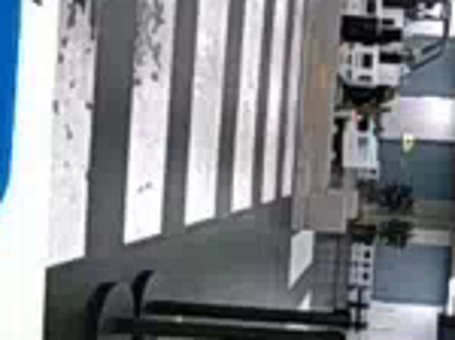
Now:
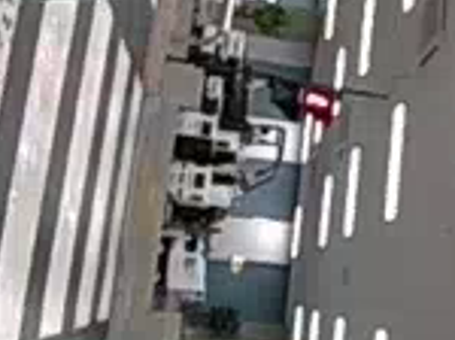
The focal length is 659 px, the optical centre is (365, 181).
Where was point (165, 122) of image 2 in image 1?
[330, 4]
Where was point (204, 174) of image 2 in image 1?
[371, 54]
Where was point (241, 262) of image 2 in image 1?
[411, 140]
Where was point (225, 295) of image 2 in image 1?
[398, 173]
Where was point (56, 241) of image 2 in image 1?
[238, 123]
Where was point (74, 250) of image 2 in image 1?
[255, 132]
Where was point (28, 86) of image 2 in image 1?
out of view
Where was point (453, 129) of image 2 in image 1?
out of view
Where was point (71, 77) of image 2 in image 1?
out of view
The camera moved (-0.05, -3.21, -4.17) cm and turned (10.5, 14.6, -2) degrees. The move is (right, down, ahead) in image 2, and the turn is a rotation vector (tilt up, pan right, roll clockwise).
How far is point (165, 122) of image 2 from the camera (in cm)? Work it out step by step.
In image 1: (330, 4)
Lens distortion: small
Corrected for the turn = (330, 4) rotated by (-10.5, -14.6, 2) degrees = (163, 120)
Shift in x = 163 - 165 = -2 px, too small to triangulate
Depth by eye ≈ 682.0 cm
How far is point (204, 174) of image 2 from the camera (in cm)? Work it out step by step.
In image 1: (371, 54)
Lens distortion: small
Corrected for the turn = (371, 54) rotated by (-10.5, -14.6, 2) degrees = (203, 172)
Shift in y = 172 - 174 = -2 px, too small to triangulate
Depth by eye ≈ 881.1 cm
